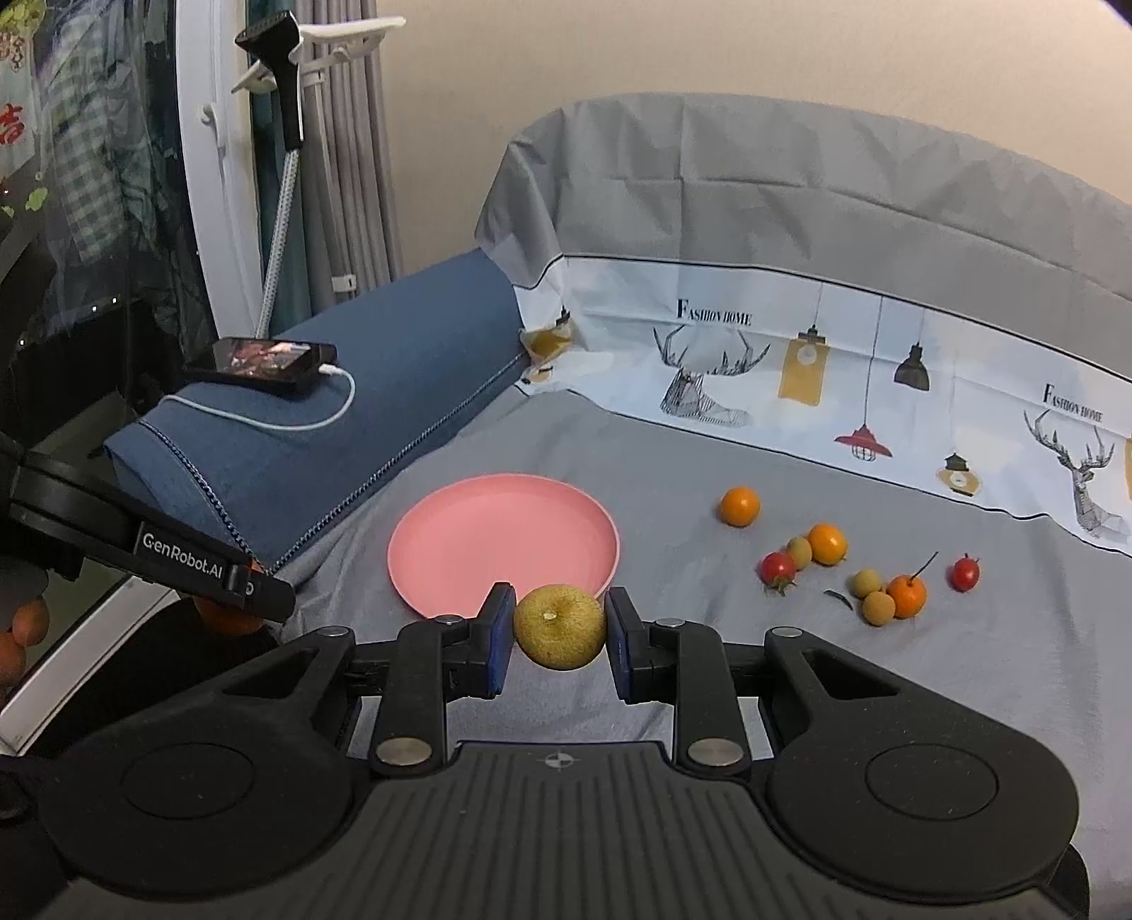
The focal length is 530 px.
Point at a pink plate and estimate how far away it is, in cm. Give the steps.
Position in the image: (528, 531)
Opposite edges: (388, 561), (613, 524)
Size in the image = √((613 − 388)² + (561 − 524)²) = 228 px
True size ≈ 20.3 cm
Depth = focal length × true size / size in the image = 530 × 20.3 / 228 = 47.2 cm
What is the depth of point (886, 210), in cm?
56.9
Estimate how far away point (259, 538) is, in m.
0.38
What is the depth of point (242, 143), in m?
0.81
